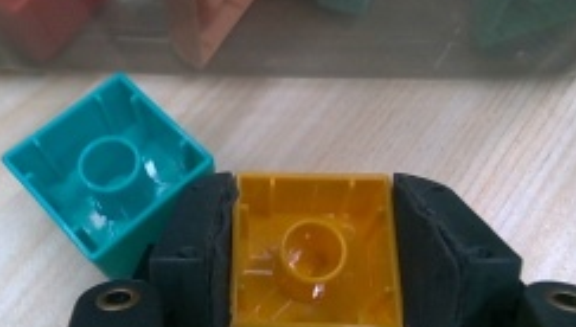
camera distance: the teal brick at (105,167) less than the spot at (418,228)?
No
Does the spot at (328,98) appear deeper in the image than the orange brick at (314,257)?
Yes
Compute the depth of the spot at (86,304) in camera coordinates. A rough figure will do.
About 6 cm
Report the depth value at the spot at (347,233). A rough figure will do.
About 10 cm
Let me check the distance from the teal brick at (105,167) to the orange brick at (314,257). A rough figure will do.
About 5 cm
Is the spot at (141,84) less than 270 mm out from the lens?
Yes
